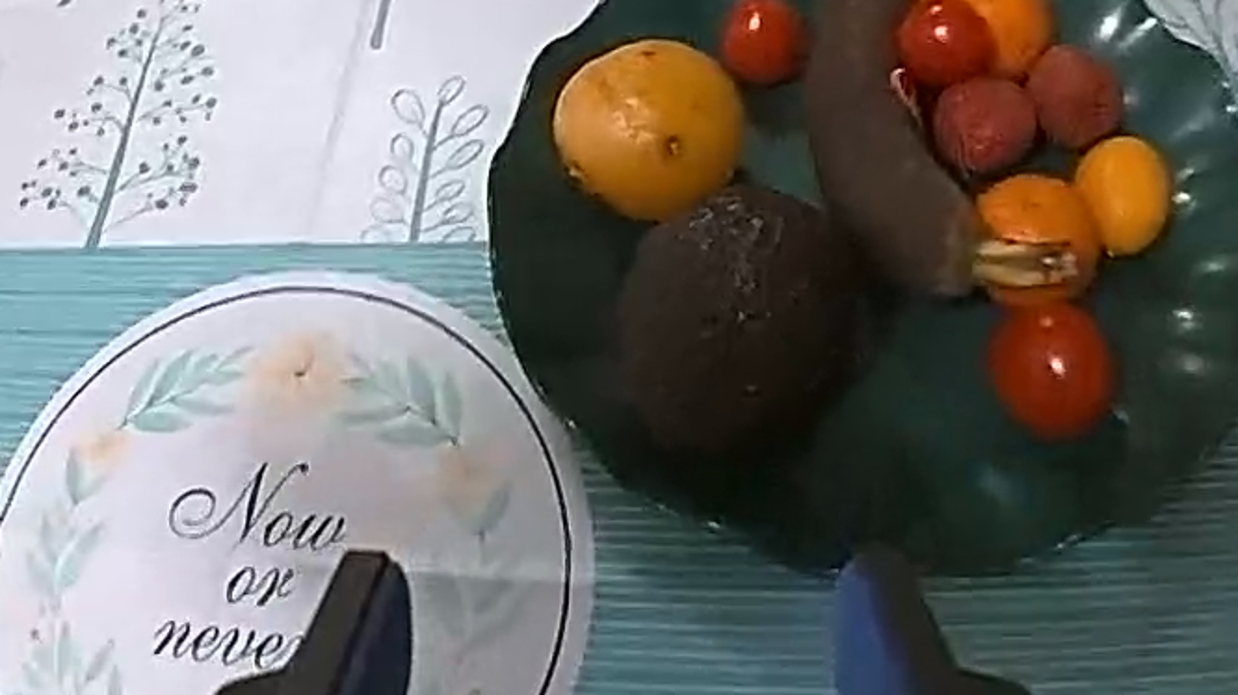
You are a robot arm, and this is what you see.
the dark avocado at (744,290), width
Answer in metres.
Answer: 0.062 m
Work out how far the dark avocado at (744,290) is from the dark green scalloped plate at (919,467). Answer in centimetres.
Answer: 7.1 cm
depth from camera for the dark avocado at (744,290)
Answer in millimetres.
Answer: 277 mm
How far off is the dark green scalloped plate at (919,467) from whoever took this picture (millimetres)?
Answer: 295 mm
